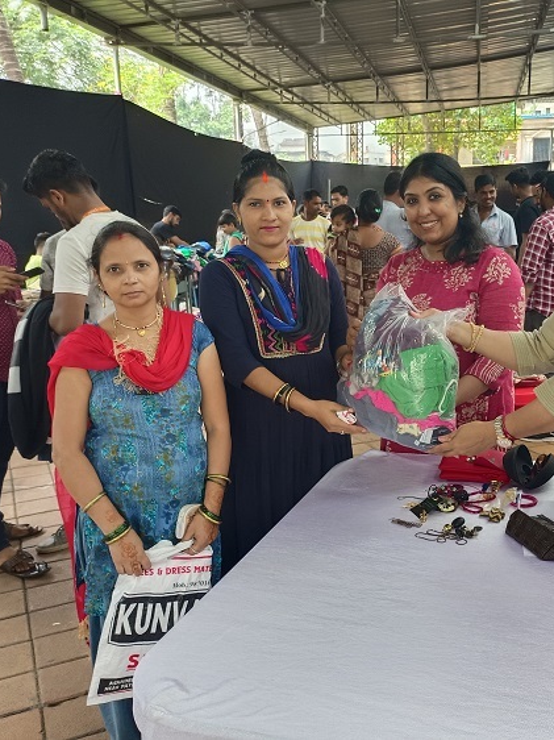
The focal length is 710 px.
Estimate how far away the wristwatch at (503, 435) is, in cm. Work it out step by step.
Opposite edges: (495, 419), (508, 449)
Physical size ≈ 7.6 cm
Apparent size = √((508 - 495)² + (449 - 419)²) = 33 px
Distance from the camera = focal length · physical size / apparent size = 710 · 7.6 / 33 = 163.5 cm
